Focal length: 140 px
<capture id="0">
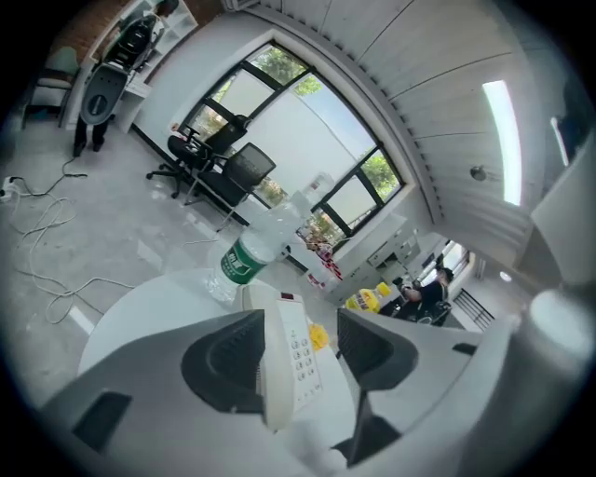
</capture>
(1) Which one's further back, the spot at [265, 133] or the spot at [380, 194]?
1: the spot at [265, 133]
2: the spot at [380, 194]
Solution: 2
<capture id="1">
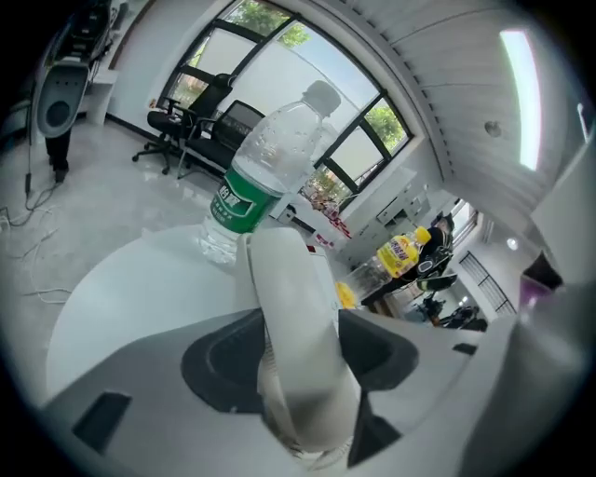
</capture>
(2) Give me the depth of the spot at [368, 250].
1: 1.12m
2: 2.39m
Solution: 2
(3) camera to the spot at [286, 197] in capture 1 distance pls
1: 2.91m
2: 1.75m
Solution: 2
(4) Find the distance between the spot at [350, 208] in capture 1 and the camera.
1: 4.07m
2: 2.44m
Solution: 2
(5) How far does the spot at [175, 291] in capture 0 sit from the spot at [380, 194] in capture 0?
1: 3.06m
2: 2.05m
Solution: 1
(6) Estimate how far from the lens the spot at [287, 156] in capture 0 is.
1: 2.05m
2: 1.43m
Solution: 1
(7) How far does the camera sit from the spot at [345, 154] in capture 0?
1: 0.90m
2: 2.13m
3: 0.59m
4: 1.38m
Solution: 2
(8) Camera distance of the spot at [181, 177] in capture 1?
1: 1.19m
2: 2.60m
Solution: 1
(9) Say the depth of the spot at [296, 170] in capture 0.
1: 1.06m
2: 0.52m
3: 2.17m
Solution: 3
